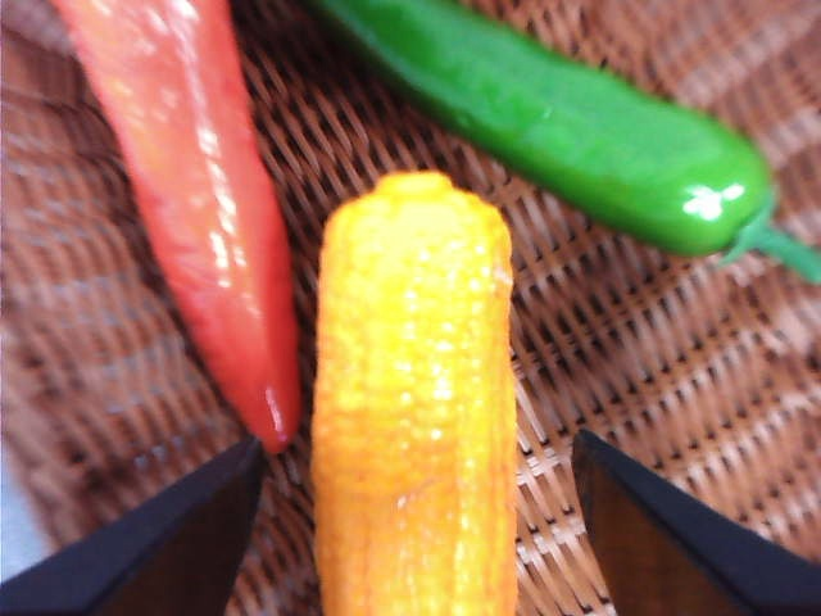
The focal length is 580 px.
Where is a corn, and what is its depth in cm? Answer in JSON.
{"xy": [413, 399], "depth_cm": 11.7}
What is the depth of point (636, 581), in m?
0.094
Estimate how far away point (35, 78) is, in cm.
15.4
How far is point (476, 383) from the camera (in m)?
0.120
